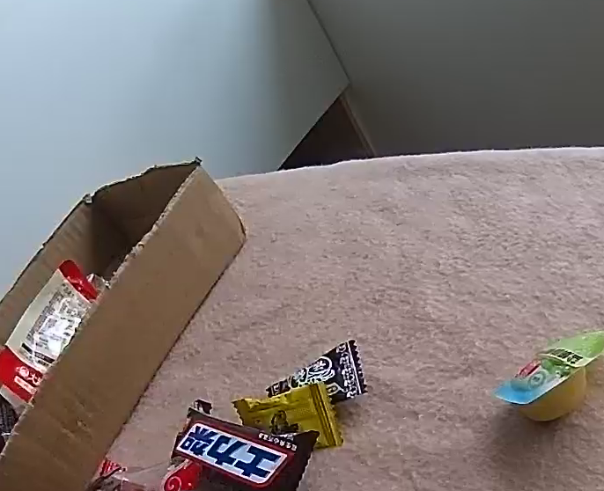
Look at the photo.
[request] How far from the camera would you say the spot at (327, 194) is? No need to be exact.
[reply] 14 inches
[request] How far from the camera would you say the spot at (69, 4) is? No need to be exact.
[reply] 20 inches
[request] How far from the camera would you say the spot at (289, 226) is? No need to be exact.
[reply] 14 inches
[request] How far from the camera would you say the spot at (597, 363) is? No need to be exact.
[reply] 7 inches
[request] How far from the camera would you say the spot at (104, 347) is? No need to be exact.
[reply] 11 inches
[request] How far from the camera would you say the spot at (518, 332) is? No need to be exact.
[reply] 8 inches
